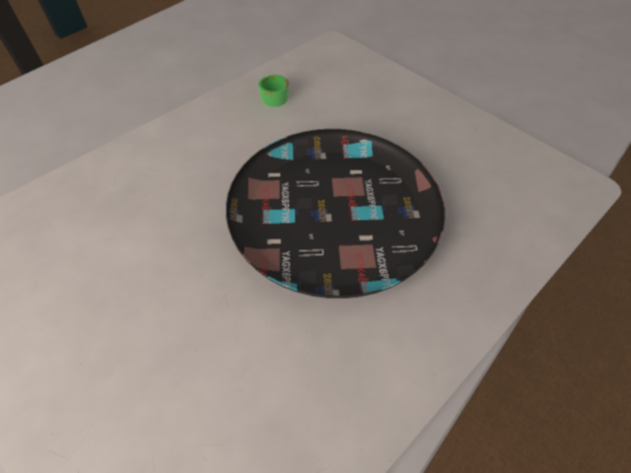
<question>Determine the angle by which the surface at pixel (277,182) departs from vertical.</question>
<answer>90°</answer>
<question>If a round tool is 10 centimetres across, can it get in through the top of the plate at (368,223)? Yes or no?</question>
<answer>yes</answer>
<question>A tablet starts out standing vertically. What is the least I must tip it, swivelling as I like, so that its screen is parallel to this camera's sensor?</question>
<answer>54°</answer>
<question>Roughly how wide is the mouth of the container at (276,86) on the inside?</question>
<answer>3 centimetres</answer>
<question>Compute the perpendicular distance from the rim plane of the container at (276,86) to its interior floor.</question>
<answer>2 centimetres</answer>
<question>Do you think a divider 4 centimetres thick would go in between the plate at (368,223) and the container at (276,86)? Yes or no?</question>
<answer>yes</answer>
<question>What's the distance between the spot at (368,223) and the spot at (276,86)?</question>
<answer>24 centimetres</answer>
